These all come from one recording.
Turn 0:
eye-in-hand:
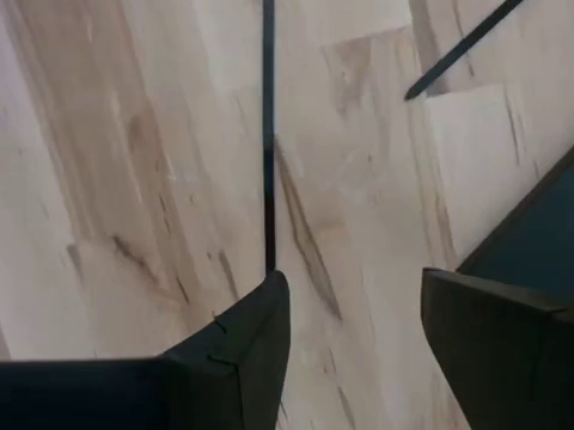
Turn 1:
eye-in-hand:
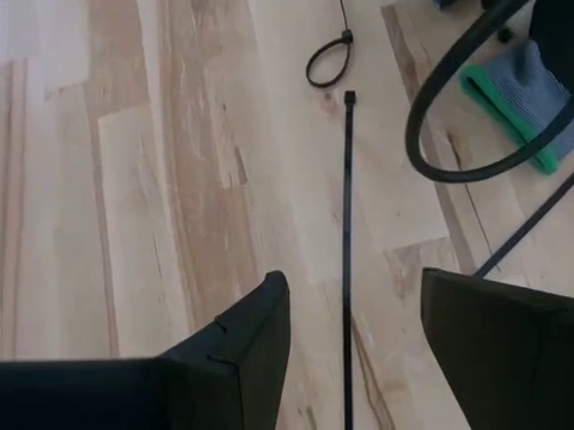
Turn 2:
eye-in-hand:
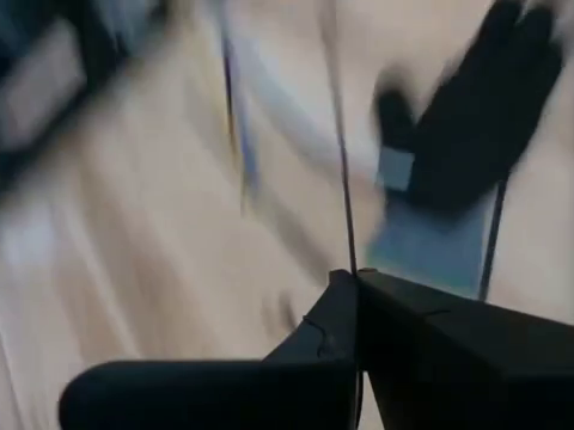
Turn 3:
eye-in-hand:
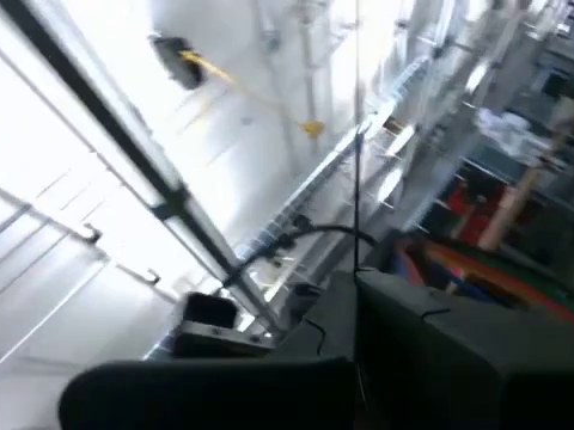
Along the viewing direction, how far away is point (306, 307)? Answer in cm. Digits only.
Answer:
21.9
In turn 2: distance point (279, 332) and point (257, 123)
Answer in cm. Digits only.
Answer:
19.8
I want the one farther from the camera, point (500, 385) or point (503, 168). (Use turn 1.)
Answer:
point (503, 168)
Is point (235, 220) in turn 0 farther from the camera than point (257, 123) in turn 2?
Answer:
nope
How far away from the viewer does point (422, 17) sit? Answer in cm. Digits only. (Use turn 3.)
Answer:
437.9
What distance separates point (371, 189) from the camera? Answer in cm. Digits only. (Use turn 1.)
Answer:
24.2
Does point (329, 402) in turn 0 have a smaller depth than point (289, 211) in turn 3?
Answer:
yep
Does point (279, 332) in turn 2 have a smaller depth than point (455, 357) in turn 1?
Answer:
nope
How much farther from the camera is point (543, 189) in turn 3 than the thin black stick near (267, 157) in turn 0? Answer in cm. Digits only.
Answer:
279.2
